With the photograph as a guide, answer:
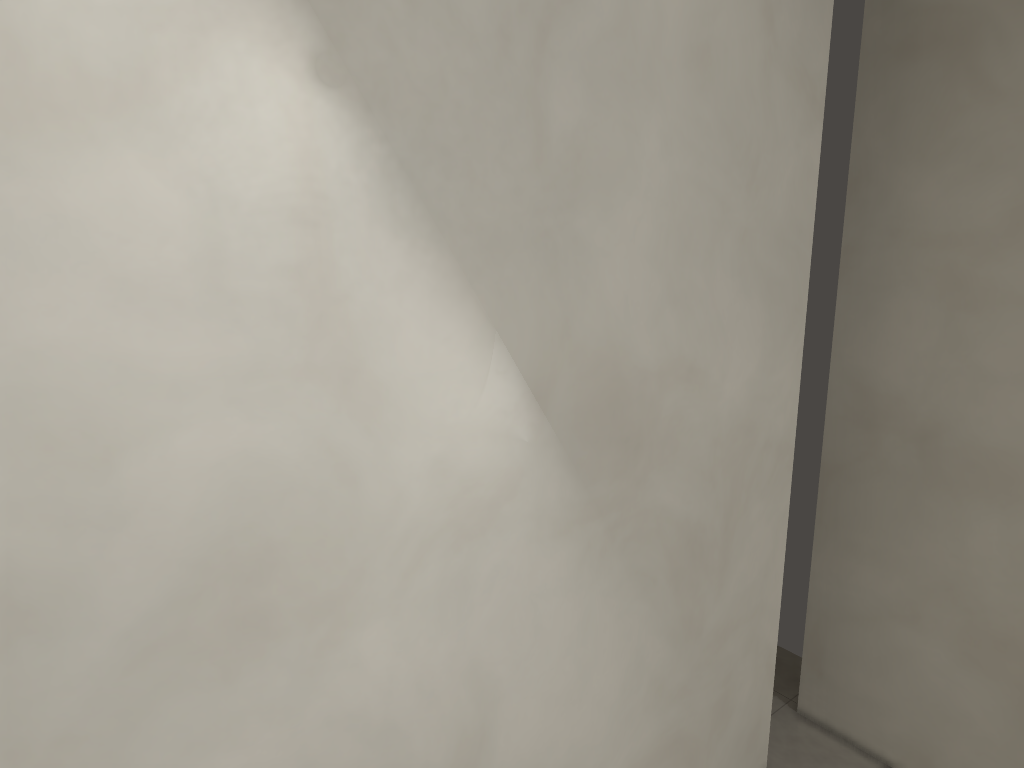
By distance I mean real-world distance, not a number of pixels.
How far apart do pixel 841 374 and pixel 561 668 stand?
4.583 feet

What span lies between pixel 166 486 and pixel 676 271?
3.589ft

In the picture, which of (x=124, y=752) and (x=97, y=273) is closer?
(x=97, y=273)

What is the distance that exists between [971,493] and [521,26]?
1792 millimetres

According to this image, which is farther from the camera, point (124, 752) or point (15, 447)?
point (124, 752)

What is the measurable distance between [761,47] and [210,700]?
5.752 ft

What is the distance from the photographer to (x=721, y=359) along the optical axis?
153.4 centimetres

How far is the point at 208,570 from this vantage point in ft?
2.795

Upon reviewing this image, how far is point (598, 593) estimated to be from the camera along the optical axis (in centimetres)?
136.9

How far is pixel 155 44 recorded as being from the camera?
732 millimetres

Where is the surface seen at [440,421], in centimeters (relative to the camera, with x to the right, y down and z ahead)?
(-12.5, 6.6, 105.1)

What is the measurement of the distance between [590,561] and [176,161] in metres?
1.074

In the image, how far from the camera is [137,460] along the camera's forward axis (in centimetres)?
78.1

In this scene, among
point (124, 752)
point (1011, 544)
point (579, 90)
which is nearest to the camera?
point (124, 752)

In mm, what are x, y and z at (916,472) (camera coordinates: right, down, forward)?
(1267, 277, 1880)

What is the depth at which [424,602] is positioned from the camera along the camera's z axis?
3.553 feet

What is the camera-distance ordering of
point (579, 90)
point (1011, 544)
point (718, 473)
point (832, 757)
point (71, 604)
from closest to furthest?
point (71, 604) → point (579, 90) → point (718, 473) → point (1011, 544) → point (832, 757)

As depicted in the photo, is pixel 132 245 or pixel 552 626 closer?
pixel 132 245

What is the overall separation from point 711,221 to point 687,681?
122.1cm

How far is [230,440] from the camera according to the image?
0.846m

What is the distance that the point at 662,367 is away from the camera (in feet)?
4.581

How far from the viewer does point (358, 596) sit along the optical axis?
1.001 m

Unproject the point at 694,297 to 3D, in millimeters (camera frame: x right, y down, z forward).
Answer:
(436, -207, 1433)
